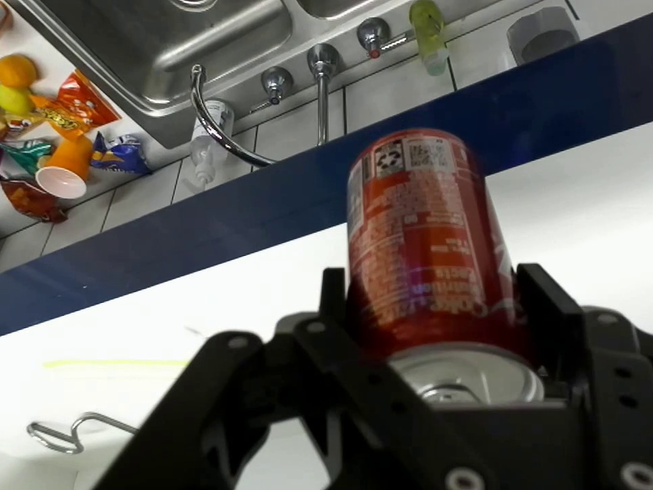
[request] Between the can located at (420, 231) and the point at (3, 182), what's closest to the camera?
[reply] the can located at (420, 231)
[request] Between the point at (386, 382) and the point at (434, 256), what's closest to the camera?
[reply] the point at (386, 382)
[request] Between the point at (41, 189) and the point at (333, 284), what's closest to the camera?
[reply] the point at (333, 284)
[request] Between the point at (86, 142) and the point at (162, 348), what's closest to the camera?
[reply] the point at (162, 348)
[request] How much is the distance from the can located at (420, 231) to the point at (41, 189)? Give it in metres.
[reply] 1.243 m
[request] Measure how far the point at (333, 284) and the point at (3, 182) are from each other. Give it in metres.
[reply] 1.257 m
